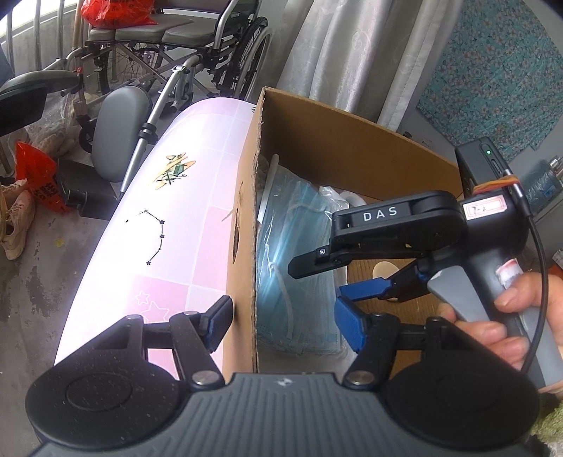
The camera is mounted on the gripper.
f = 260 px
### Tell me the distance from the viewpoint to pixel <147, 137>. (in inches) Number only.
19.3

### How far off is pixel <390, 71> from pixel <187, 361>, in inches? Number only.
33.9

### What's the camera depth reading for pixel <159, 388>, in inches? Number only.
2.0

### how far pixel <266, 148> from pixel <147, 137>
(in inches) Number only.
13.5

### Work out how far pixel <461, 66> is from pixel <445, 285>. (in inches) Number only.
61.2

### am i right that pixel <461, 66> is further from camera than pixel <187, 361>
Yes

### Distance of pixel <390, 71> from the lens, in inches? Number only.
24.8

